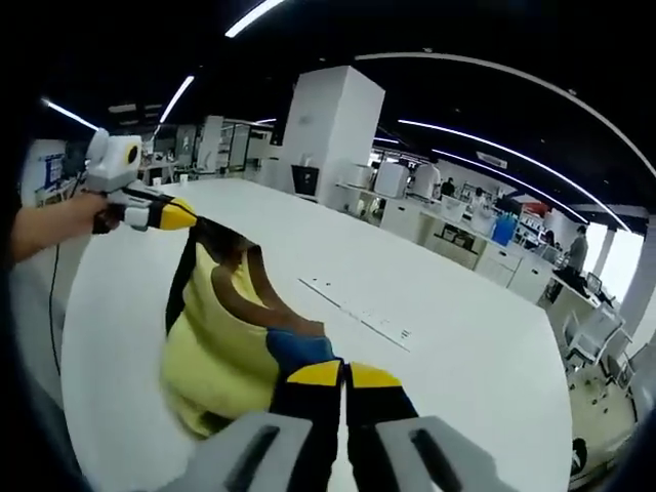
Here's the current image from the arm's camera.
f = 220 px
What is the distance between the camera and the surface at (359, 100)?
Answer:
251 cm
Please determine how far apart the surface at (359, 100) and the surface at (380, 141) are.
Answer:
363 cm
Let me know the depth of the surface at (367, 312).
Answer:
43 cm
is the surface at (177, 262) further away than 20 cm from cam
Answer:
yes
